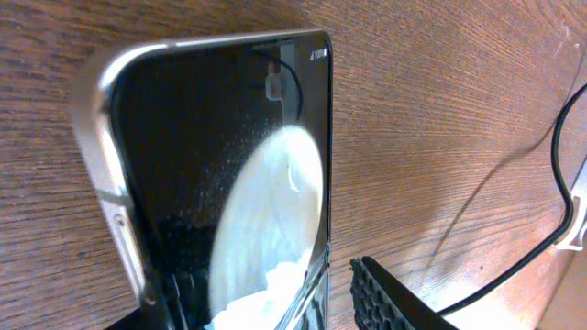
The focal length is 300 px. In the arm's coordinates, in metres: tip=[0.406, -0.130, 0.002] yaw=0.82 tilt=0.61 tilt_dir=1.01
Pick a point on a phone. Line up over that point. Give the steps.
Phone: at (200, 111)
Going straight down, the gripper lands at: (266, 246)
Offset right in the picture ≈ -0.024 m
Offset up in the picture ≈ 0.053 m
Picture right, in the arm's axes = (cos(yaw), sin(yaw)) = (cos(0.82), sin(0.82)) = (0.682, 0.731)
Picture up, in the arm's axes = (-sin(yaw), cos(yaw)) = (-0.731, 0.682)
Move = offset right * picture right + offset up * picture up = -0.024 * (0.682, 0.731) + 0.053 * (-0.731, 0.682) = (-0.055, 0.019) m
New position = tip + move = (0.406, -0.130) + (-0.055, 0.019) = (0.351, -0.111) m
Length of the move = sqrt((-0.055)^2 + 0.019^2) = 0.058 m
Already lined up (within 0.02 m)? 0.058 >= 0.02, so no
